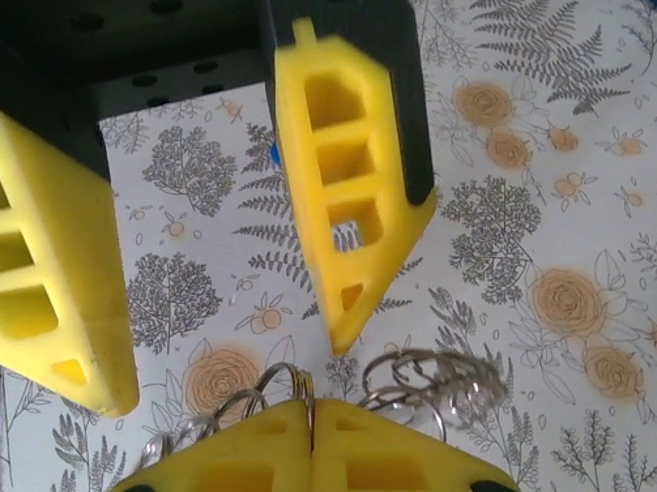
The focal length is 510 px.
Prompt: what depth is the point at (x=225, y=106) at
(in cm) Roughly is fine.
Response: approx. 35 cm

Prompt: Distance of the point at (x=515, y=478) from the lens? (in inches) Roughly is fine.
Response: approx. 10 in

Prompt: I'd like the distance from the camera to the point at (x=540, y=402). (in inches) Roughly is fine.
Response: approx. 10 in

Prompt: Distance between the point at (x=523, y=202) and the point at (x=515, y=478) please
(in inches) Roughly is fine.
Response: approx. 6 in

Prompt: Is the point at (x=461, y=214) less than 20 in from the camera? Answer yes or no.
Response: yes

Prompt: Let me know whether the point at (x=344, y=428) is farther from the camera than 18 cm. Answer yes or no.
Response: no

